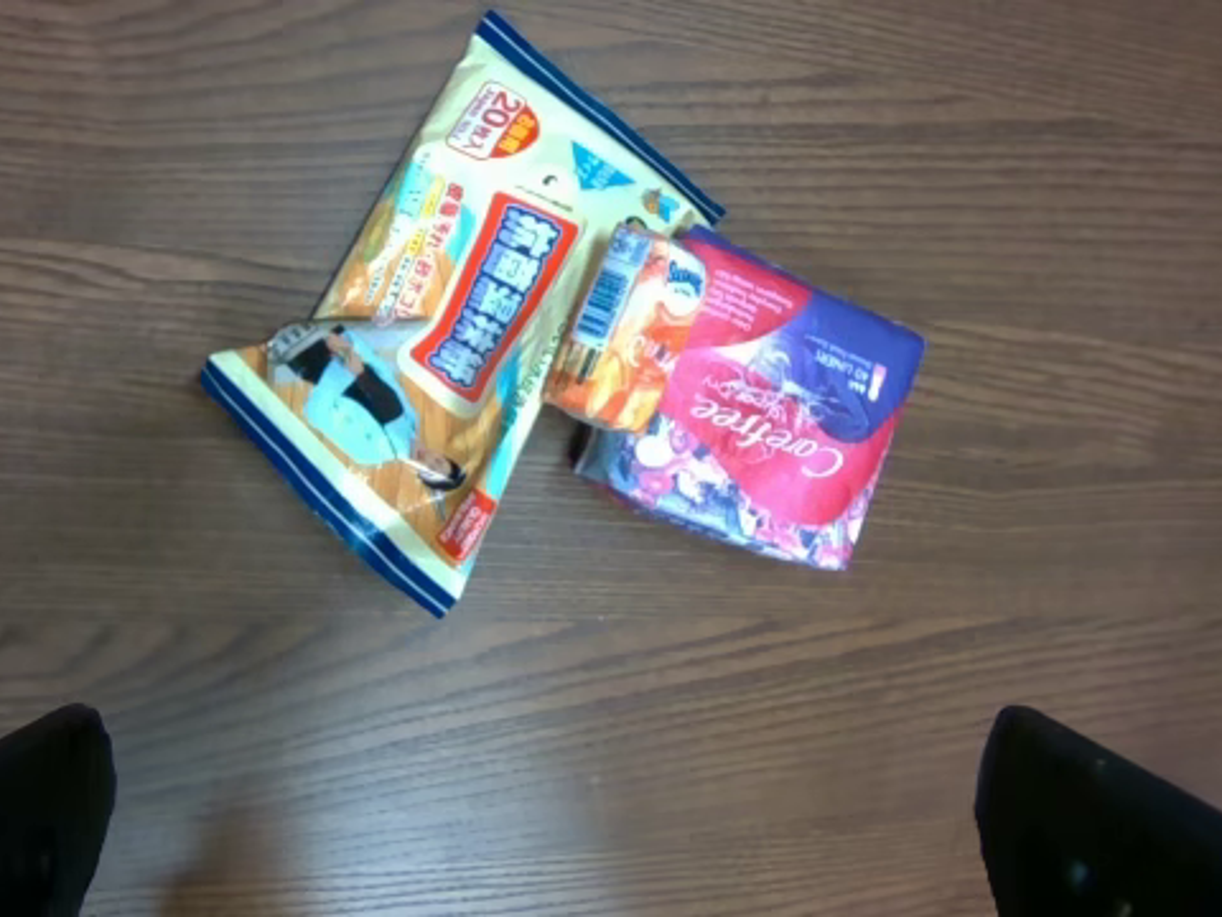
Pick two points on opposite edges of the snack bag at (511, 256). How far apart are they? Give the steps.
True span ≈ 21.6 cm
Edges: (312, 505), (620, 122)
Span in pixels = √((620 - 312)² + (505 - 122)²) = 491 px
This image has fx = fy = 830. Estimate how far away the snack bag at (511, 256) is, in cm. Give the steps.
Depth = focal length × true span / span in pixels = 830 × 21.6 / 491 = 36.5 cm
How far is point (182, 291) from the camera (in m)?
0.353
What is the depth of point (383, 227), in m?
0.354
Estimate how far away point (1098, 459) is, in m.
0.474
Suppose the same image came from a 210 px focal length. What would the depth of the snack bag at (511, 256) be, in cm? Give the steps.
Depth = focal length × true span / span in pixels = 210 × 21.6 / 491 = 9.2 cm
